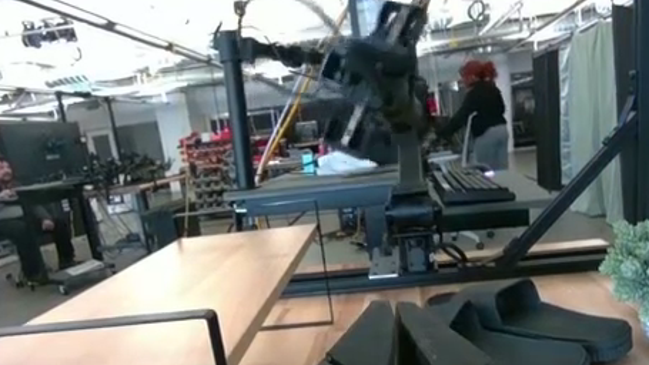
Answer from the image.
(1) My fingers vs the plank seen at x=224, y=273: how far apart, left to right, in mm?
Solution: 121 mm to the left
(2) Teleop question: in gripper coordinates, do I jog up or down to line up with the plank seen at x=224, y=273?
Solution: down
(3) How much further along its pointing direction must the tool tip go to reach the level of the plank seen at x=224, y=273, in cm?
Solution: around 27.2 cm
